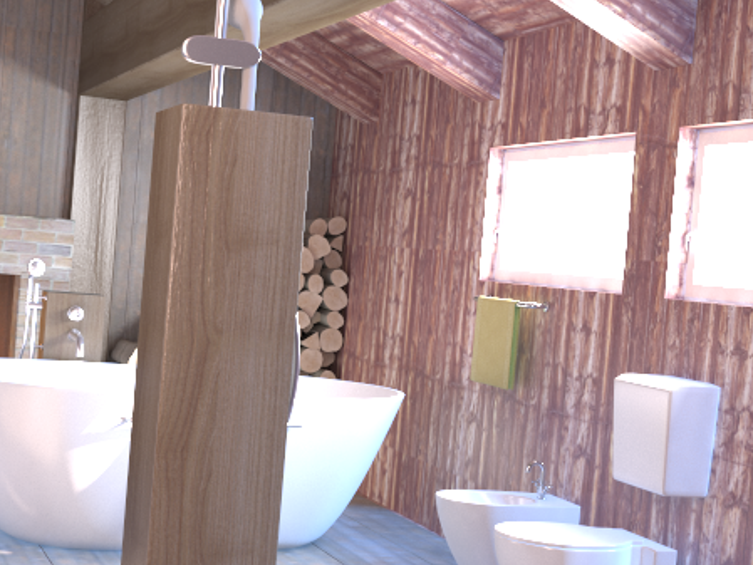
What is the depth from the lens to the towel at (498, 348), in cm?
612.7
